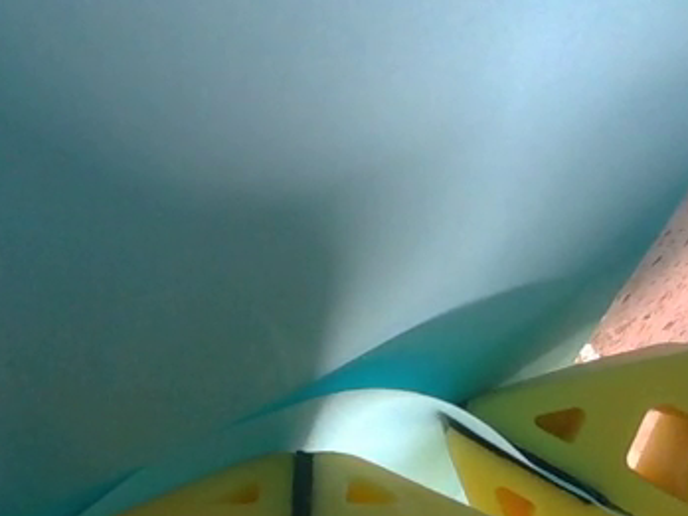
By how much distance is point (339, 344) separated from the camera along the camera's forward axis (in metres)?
0.084

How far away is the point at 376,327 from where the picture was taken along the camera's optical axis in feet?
0.287

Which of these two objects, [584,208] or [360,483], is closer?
[360,483]

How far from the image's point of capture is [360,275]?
7.8cm

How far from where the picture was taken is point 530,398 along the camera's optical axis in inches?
4.41

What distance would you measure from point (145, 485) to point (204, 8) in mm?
50

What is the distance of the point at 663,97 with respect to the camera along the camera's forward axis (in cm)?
9.8

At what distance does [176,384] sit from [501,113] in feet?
0.132

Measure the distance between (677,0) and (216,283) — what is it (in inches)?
2.33

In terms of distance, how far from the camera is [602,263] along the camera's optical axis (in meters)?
0.122

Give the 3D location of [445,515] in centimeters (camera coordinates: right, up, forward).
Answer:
(1.0, -2.4, 7.5)

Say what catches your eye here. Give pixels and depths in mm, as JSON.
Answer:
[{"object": "paper", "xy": [254, 36], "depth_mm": 50}]

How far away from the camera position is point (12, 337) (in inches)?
2.09

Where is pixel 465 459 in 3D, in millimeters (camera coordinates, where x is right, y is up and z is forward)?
(17, -29, 113)

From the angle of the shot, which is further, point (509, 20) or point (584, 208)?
point (584, 208)

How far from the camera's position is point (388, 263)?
0.264 ft

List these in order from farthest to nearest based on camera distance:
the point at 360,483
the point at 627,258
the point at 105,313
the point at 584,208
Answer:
the point at 627,258
the point at 584,208
the point at 360,483
the point at 105,313

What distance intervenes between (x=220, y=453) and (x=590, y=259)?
6.4 centimetres
